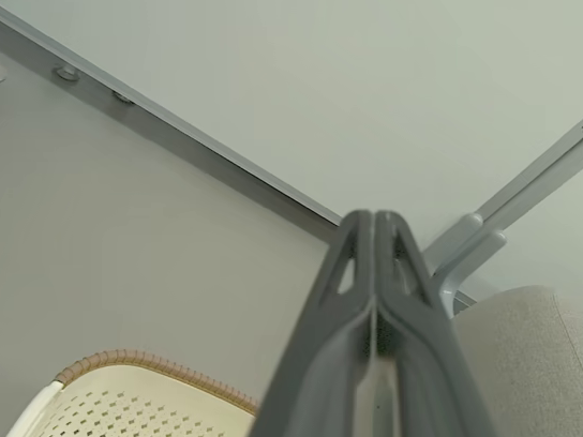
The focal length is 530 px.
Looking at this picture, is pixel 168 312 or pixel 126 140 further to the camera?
pixel 126 140

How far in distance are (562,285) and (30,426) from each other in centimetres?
94.9

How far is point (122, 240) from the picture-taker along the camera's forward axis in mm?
735

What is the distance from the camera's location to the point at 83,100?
0.867 meters

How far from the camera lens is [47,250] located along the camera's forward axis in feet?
2.176

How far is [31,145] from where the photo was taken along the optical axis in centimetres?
74.8

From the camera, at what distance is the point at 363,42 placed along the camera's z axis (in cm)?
73.5

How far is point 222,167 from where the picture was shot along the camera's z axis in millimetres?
963

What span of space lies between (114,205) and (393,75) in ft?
1.446

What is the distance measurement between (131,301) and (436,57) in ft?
1.744

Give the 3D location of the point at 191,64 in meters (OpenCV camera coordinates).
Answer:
(-0.144, -0.226, 0.783)

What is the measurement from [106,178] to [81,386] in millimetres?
403

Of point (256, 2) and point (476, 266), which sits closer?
point (256, 2)

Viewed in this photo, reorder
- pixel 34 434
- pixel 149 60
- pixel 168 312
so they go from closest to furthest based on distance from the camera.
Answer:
pixel 34 434 < pixel 168 312 < pixel 149 60

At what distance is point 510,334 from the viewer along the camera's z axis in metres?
0.628

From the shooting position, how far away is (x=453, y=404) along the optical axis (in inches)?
2.41

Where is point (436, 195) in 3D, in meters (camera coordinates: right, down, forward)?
(0.252, -0.041, 0.889)

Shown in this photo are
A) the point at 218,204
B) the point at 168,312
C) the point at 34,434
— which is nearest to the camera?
the point at 34,434

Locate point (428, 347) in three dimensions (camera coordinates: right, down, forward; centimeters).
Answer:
(1.9, 1.7, 7.0)

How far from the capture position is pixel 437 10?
0.694 m

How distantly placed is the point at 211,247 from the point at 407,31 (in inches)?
16.94

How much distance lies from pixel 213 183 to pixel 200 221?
0.101m
